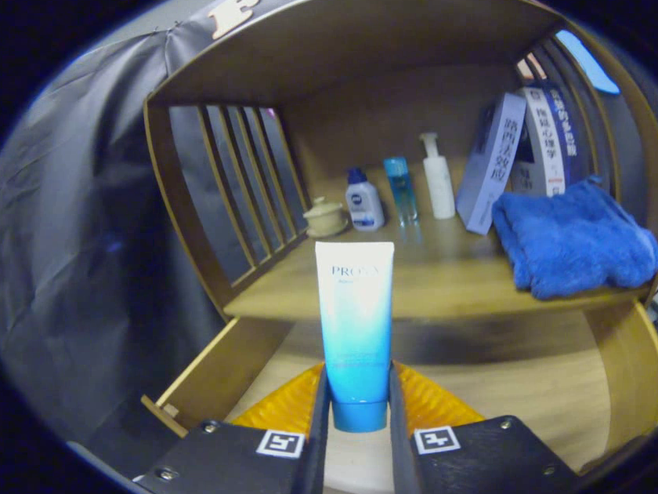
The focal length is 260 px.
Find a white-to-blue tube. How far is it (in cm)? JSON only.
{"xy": [355, 263], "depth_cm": 11.3}
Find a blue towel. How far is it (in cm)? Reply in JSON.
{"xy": [577, 247], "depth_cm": 15.8}
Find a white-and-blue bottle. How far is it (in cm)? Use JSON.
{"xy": [362, 192], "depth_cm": 45.0}
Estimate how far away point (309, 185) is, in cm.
57.6
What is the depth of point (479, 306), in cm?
20.8
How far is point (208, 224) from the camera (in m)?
0.634
